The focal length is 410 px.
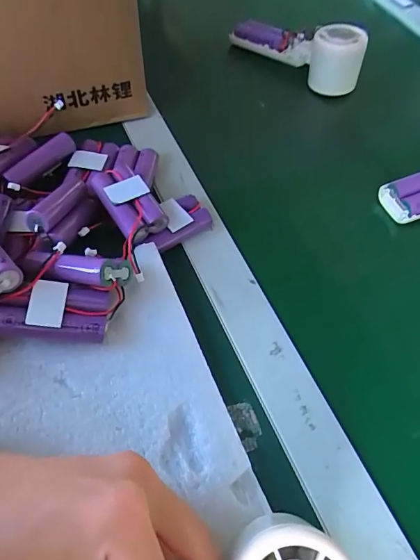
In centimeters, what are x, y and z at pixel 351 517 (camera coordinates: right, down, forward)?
(8.2, 13.7, 23.6)

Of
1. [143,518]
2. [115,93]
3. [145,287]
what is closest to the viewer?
[143,518]

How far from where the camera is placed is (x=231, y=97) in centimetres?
49.7

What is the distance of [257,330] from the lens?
298 mm

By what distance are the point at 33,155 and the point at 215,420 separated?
0.841 feet

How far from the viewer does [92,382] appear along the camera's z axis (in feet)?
0.85

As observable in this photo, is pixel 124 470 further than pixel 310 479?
No

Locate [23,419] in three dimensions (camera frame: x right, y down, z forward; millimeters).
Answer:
(-111, 83, 243)

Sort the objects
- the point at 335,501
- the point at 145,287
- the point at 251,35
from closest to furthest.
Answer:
the point at 335,501, the point at 145,287, the point at 251,35

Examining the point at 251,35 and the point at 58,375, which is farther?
the point at 251,35

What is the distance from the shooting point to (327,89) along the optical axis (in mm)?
459

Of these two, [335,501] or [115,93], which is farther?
[115,93]

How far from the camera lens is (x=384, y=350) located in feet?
2.02

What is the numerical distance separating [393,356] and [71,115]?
0.54 metres

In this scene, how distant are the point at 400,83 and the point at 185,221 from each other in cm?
44.2

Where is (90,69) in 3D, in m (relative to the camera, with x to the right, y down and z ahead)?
(-0.131, -0.231, 0.446)

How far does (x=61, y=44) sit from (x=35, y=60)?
0.04 meters

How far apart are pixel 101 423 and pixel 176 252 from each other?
14.3 cm

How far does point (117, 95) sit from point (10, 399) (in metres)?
0.28

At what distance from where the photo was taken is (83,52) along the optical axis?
0.42 meters

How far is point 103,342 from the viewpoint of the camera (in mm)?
272

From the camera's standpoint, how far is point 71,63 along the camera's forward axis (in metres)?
0.43

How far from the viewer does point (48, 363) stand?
0.865 feet
